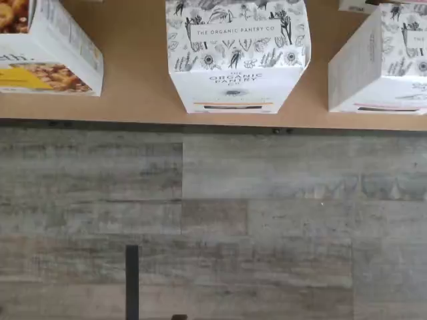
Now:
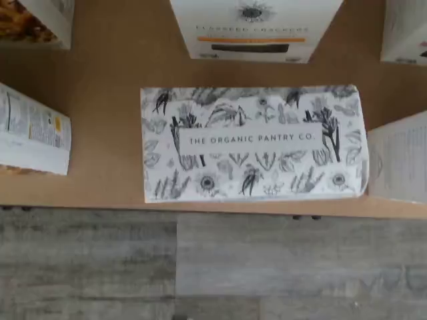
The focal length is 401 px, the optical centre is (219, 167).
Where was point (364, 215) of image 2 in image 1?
[325, 126]
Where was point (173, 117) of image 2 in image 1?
[186, 17]
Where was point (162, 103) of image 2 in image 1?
[179, 9]
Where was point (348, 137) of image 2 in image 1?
[296, 28]
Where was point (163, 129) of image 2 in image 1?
[180, 25]
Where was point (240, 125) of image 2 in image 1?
[229, 21]
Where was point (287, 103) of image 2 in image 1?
[259, 7]
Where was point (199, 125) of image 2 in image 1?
[203, 22]
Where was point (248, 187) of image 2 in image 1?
[234, 62]
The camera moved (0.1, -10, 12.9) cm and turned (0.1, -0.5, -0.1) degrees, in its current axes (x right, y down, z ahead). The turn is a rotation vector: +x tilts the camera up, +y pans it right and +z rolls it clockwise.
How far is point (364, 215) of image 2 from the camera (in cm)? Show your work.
In image 1: (325, 126)
Lens distortion: small
Corrected for the turn = (325, 126) rotated by (-0.1, 0.5, 0.1) degrees = (329, 127)
Disparity in y = 127 - 215 = -88 px
Pixels from centre = 127 - 167 = -40 px
Depth = (focal length · move down - pixels from centre · move ahead) / disparity = (401 · (-10) - (-40) · 12.9) / (-88) = (-4010 - (-516)) / (-88) = -3494 / (-88) = 39.7 cm
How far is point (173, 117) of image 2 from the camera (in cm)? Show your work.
In image 1: (186, 17)
Lens distortion: small
Corrected for the turn = (186, 17) rotated by (-0.1, 0.5, 0.1) degrees = (190, 18)
Disparity in y = 18 - 117 = -99 px
Pixels from centre = 18 - 167 = -149 px
Depth = (focal length · move down - pixels from centre · move ahead) / disparity = (401 · (-10) - (-149) · 12.9) / (-99) = (-4010 - (-1922.1)) / (-99) = -2087.9 / (-99) = 21.1 cm
